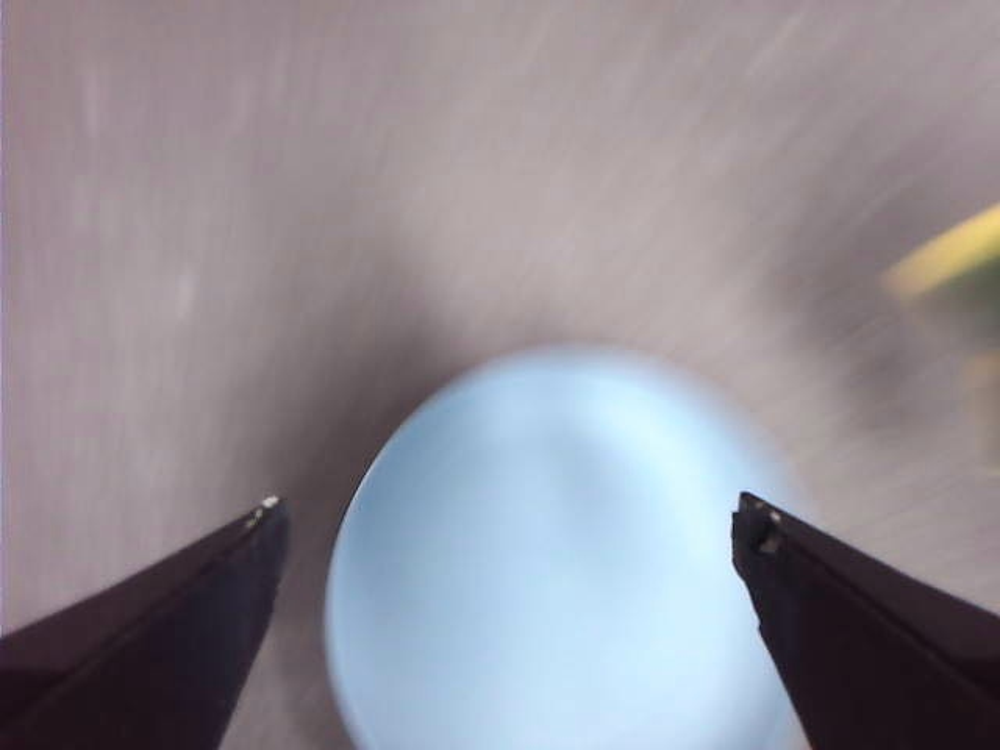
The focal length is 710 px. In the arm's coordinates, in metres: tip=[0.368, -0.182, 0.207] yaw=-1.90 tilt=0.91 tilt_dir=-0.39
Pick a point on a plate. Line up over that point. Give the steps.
Plate: pixel (549, 546)
Spot straight below the gripper: (481, 681)
Offset right in the picture: about 0.031 m
Offset up in the picture: about 0.056 m
Picture right, in the arm's axes = (cos(yaw), sin(yaw)) = (cos(-1.90), sin(-1.90)) = (-0.323, -0.946)
Picture up, in the arm's axes = (-sin(yaw), cos(yaw)) = (0.946, -0.323)
Move = offset right * picture right + offset up * picture up = 0.031 * (-0.323, -0.946) + 0.056 * (0.946, -0.323) = (0.043, -0.047) m
Target = tip + move = (0.368, -0.182) + (0.043, -0.047) = (0.411, -0.229) m
Length of the move = sqrt(0.043^2 + (-0.047)^2) = 0.064 m
Already lined up (within 0.02 m)? 0.064 >= 0.02, so no
